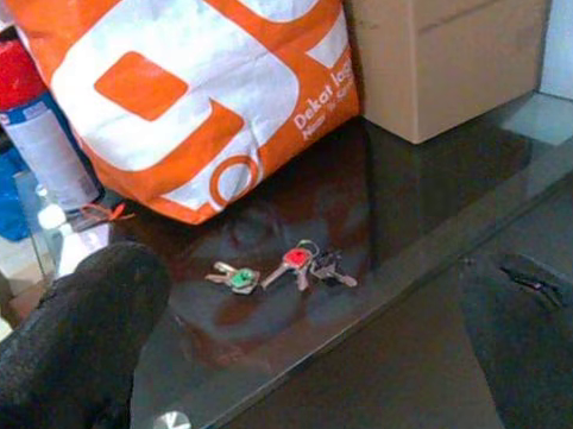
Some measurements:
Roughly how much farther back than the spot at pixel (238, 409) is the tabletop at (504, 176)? 117 millimetres.
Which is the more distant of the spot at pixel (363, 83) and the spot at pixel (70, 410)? The spot at pixel (363, 83).
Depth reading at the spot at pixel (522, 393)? 78 millimetres.
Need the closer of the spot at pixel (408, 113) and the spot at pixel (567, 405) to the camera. The spot at pixel (567, 405).
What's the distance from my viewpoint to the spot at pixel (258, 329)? 371 millimetres.
